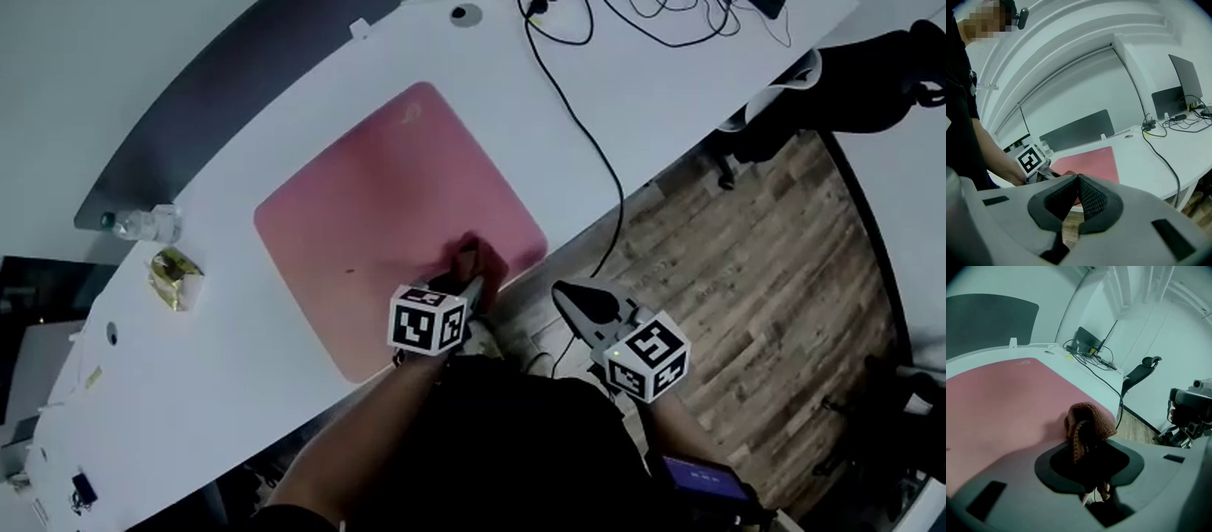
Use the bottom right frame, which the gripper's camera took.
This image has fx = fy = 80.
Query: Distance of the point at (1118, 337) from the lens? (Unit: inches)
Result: Estimated at 46.8 inches.
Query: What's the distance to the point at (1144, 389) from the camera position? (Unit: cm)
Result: The camera is 136.2 centimeters from the point at (1144, 389).
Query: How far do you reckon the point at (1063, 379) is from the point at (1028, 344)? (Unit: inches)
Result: Close to 15.3 inches.
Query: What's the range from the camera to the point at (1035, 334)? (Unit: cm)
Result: It's 55.1 centimeters away.
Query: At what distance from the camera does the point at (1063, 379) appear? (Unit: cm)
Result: I'd say 25.5 centimeters.
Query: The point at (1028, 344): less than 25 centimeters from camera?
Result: no
